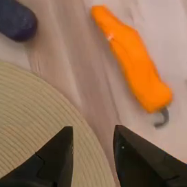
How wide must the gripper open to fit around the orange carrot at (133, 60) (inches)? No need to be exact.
1in
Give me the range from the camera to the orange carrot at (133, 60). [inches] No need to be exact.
8in
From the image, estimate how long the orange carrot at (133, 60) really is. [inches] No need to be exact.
5in
